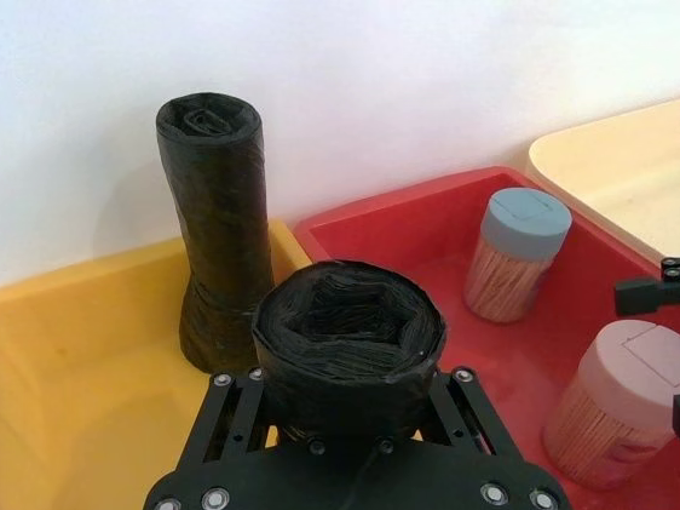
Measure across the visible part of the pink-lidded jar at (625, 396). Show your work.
Real size: about 9.4 cm
Edges: (563, 473), (677, 334)
Apparent size = sqrt((677 - 563)^2 + (473 - 334)^2) = 180 px
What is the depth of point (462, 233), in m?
0.386
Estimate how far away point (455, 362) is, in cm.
31.9
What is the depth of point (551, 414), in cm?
27.2
